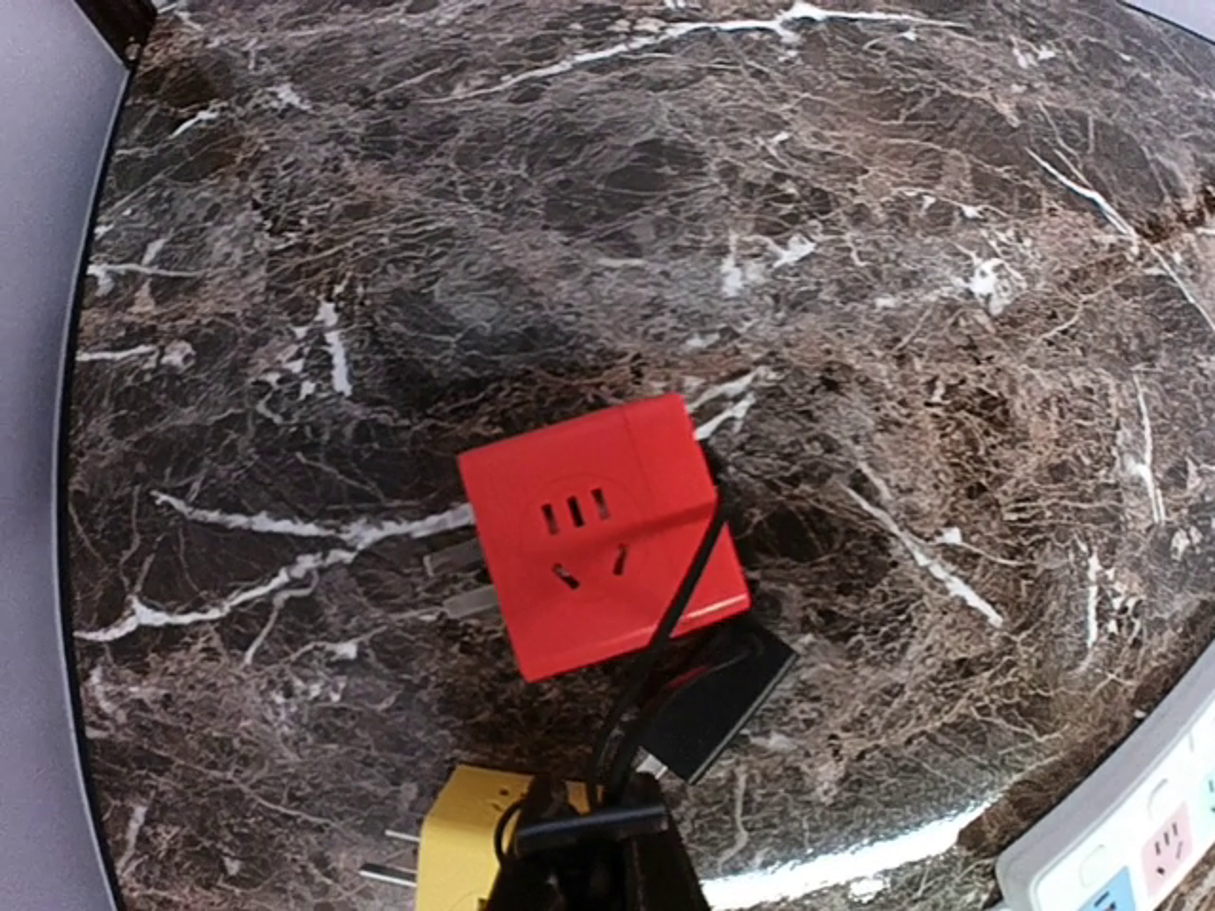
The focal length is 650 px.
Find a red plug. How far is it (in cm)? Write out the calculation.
Pixel: (593, 507)
Edges: (488, 570), (715, 501)
Apparent size = √((715 − 488)² + (570 − 501)²) = 237 px
Actual size ≈ 5.7 cm
Depth = focal length × actual size ÷ apparent size = 650 × 5.7 ÷ 237 = 15.6 cm
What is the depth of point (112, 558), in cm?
20.8
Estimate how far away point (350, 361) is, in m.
0.223
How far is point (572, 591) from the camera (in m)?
0.153
